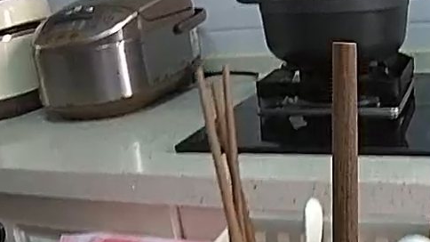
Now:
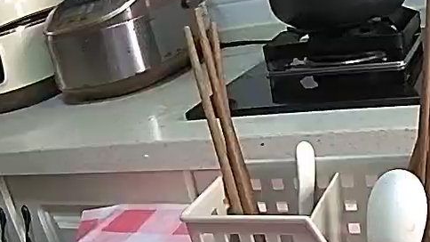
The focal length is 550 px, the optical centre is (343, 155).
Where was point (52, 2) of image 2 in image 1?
[42, 14]
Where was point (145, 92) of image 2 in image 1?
[130, 116]
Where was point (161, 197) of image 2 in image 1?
[143, 230]
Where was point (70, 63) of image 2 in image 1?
[56, 79]
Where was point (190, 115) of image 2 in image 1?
[179, 148]
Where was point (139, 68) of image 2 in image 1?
[126, 91]
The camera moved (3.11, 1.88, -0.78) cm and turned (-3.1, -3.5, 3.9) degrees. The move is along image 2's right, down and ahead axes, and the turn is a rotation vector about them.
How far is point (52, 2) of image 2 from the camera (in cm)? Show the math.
Match in image 1: (42, 14)
Lens distortion: too large to triangulate
Depth by eye ≈ 104.8 cm
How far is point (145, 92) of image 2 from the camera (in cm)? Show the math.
Match in image 1: (130, 116)
Lens distortion: too large to triangulate
Depth by eye ≈ 92.1 cm
